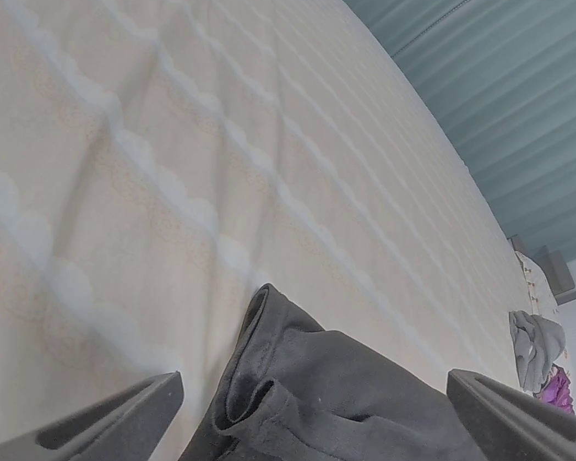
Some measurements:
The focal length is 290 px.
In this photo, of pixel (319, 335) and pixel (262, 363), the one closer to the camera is pixel (262, 363).
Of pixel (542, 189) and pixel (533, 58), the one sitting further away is pixel (542, 189).
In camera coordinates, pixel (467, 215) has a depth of 67.8 cm.
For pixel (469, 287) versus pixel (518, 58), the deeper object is pixel (518, 58).
